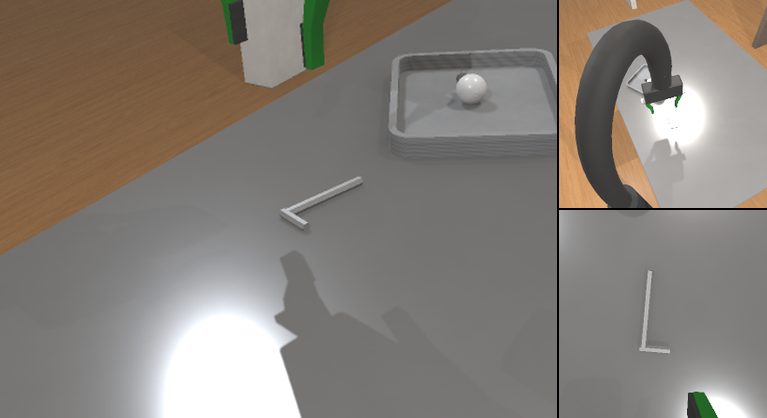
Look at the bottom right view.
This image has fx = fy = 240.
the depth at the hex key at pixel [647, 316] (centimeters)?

20cm

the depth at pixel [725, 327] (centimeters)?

22cm

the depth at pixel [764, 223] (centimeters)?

20cm

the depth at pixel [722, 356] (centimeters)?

22cm

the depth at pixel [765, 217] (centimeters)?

20cm

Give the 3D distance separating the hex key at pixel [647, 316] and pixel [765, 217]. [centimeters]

12cm

